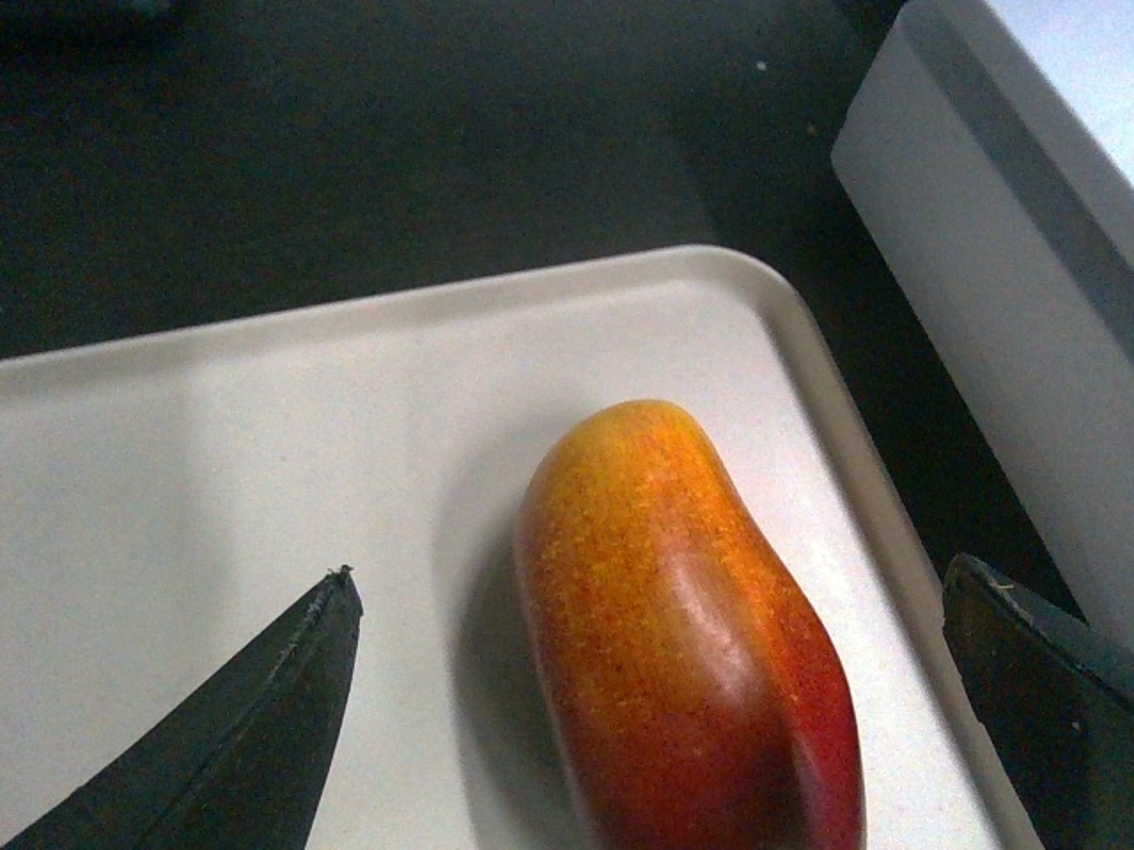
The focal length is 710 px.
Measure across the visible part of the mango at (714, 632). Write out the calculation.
True size ≈ 5.8 cm
Edge pixels: (540, 680), (810, 607)
Size in the image = √((810 − 540)² + (680 − 607)²) = 280 px
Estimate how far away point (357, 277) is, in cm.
23.0
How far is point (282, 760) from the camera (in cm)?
7.9
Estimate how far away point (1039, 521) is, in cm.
18.6
